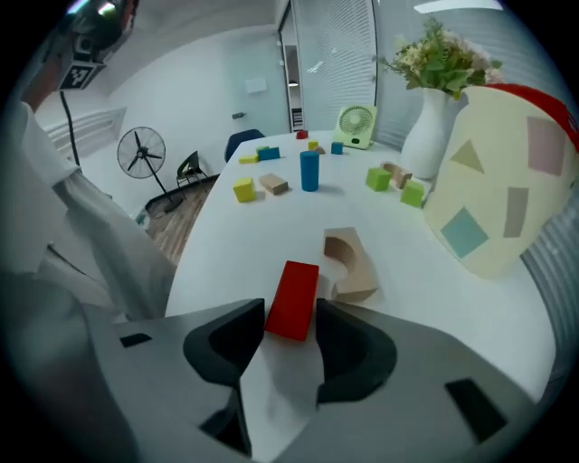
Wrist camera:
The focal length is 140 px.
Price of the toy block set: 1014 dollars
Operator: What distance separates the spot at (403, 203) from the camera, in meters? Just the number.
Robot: 0.184
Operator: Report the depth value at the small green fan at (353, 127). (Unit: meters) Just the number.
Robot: 0.374
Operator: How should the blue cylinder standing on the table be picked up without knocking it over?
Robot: Grip it gently around its sides and lift it straight up.
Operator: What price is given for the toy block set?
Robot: The toy block set is priced at 1014 dollars.
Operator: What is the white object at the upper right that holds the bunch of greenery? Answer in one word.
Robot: Vase
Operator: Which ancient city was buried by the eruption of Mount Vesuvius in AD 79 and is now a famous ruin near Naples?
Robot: The city was Pompeii.
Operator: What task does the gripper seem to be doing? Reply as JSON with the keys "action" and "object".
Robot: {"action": "grasping", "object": "red block"}
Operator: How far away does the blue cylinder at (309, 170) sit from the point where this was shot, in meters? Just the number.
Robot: 0.198
